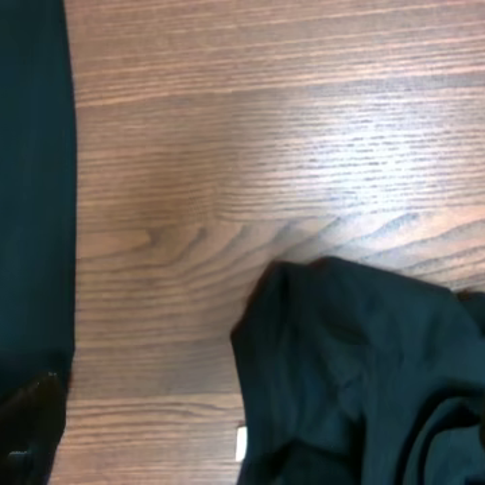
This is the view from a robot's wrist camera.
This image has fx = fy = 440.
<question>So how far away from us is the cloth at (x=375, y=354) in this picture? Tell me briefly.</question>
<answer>Roughly 0.313 metres.</answer>
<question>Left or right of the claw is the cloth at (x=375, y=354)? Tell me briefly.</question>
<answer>I'd say right.</answer>
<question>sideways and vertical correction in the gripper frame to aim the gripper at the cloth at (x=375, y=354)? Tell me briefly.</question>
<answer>Shift 0.071 metres to the right and 0.137 metres down.</answer>
